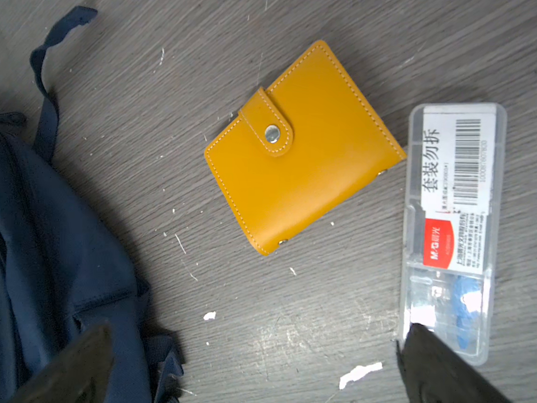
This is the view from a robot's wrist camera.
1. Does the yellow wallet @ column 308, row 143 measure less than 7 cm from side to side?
no
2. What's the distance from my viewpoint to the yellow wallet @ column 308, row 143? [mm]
183 mm
